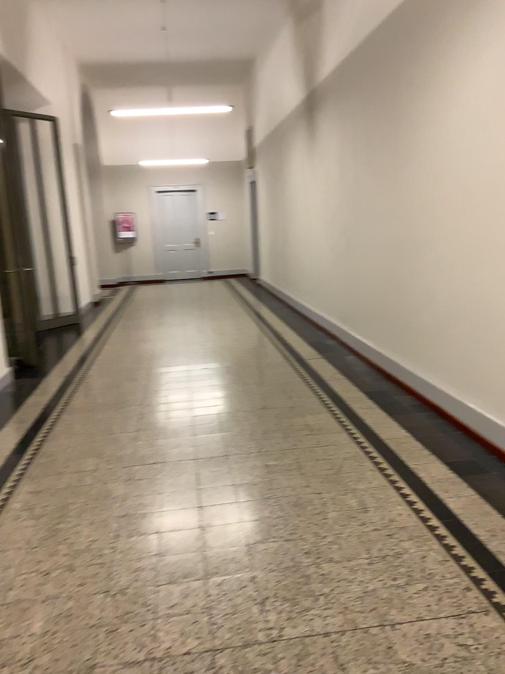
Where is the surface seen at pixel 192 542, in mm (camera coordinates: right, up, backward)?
(-271, -969, -2543)

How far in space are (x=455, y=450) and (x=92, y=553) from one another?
2.12m

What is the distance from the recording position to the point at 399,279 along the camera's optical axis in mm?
4398

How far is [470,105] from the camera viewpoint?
3.20 metres

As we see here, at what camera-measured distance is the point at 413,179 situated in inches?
159

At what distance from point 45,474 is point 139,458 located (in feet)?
1.84

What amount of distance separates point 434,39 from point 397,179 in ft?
3.32

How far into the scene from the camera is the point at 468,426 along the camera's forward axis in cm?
352

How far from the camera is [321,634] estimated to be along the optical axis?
1.95 meters

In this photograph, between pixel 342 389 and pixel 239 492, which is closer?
pixel 239 492

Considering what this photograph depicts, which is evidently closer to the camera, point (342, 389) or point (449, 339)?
point (449, 339)

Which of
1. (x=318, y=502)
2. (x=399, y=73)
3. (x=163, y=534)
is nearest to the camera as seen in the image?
(x=163, y=534)

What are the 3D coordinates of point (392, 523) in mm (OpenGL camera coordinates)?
(660, -912, -2619)

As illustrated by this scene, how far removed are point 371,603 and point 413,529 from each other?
57cm

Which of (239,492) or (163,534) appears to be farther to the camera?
(239,492)

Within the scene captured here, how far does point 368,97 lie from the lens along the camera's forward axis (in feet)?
16.0

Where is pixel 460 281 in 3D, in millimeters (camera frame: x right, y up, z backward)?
(1298, 297, -3467)

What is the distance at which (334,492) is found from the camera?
295cm

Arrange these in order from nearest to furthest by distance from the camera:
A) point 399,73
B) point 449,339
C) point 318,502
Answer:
point 318,502
point 449,339
point 399,73

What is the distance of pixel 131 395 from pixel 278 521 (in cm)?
240

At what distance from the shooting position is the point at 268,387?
15.7 ft

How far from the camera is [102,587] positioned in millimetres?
2258

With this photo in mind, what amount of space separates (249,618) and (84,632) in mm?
600
